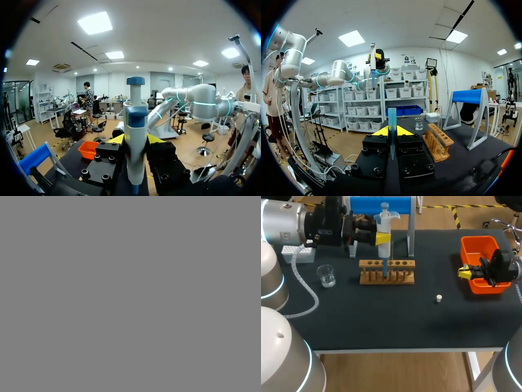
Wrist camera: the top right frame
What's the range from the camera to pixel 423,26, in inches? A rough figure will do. 59 in
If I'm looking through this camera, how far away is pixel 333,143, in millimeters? 1424 mm
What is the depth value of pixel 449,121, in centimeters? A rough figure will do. 62 cm
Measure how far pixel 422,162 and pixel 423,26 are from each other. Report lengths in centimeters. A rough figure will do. 237 cm
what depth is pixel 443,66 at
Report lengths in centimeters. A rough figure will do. 246 cm
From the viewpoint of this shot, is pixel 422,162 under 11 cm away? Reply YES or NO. YES
